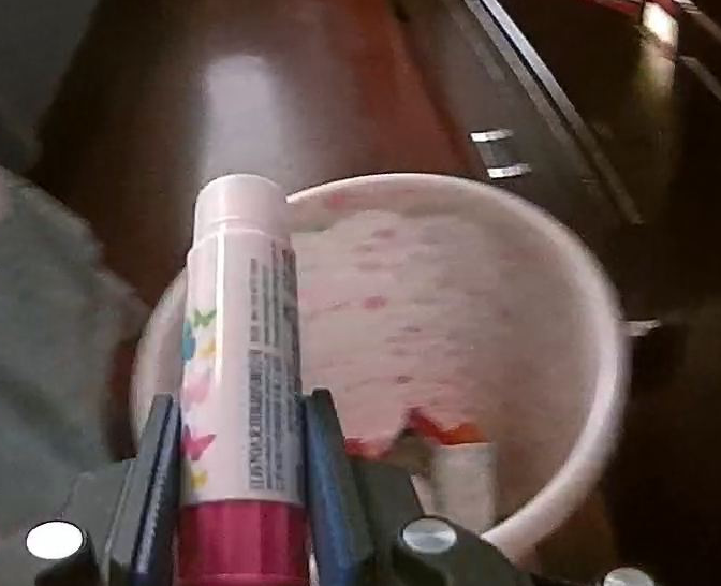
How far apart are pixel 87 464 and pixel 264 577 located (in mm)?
273

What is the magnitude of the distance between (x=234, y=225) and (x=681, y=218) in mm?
277

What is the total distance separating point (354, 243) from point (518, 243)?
9.7cm

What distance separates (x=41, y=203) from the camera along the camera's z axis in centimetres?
42.8

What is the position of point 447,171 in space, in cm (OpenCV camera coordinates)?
(14.5, -19.5, 106.0)

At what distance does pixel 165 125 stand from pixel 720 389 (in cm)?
120.3

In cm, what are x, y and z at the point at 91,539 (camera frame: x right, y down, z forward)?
(-3.4, 3.3, 7.6)

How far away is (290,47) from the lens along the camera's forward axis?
1.397 m

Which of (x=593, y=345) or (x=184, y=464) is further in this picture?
(x=593, y=345)

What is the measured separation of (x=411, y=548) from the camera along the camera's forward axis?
80 millimetres

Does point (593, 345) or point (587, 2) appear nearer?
point (593, 345)

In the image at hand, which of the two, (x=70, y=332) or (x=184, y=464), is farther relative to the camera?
(x=70, y=332)

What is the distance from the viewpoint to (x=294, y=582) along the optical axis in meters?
0.094

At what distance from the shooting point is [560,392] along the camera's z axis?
13.69 inches

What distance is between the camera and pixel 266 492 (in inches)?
3.92

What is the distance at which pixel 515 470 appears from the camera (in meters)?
0.442

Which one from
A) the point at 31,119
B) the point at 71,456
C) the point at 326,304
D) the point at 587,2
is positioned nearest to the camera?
the point at 71,456

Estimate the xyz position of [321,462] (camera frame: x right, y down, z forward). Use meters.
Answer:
(-0.006, 0.026, 0.099)

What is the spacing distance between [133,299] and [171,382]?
0.243 m

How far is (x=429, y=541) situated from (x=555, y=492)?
170 millimetres

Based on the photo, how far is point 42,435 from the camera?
0.961 ft

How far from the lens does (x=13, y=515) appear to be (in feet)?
0.649

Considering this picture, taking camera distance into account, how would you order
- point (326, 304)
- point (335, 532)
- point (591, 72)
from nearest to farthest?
point (335, 532) < point (326, 304) < point (591, 72)
